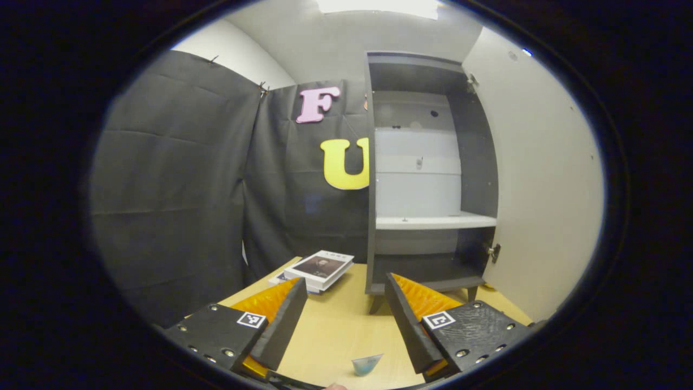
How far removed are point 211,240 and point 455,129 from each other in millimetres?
1505

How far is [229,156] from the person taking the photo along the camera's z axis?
3.210 ft

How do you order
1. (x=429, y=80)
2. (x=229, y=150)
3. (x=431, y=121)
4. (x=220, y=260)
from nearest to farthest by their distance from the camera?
1. (x=429, y=80)
2. (x=431, y=121)
3. (x=220, y=260)
4. (x=229, y=150)

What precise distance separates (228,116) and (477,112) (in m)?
1.469

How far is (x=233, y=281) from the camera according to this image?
84.1 centimetres

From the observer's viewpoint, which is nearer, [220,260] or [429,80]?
[429,80]

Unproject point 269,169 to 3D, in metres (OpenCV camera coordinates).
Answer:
(-0.513, -0.204, 1.090)

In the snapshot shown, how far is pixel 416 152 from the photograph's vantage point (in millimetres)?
696

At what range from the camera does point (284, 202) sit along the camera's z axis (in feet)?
3.500

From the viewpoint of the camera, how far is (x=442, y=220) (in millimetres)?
436

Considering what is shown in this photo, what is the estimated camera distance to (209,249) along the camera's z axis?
756mm

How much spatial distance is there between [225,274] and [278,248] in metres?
0.447

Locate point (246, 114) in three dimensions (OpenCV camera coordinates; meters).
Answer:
(-0.797, -0.754, 1.096)

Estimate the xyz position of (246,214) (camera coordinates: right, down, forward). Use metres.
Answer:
(-0.705, 0.148, 1.098)

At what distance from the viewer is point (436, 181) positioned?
0.678m

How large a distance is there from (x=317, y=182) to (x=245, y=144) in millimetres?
689

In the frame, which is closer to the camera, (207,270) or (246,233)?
(207,270)

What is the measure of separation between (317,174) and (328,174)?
0.070 meters

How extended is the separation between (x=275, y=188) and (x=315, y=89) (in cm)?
93.7

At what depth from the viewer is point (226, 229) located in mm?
910

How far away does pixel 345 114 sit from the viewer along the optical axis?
107.6cm

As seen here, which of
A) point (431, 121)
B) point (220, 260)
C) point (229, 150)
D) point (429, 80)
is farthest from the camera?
point (229, 150)

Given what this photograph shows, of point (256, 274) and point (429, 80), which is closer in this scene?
point (429, 80)
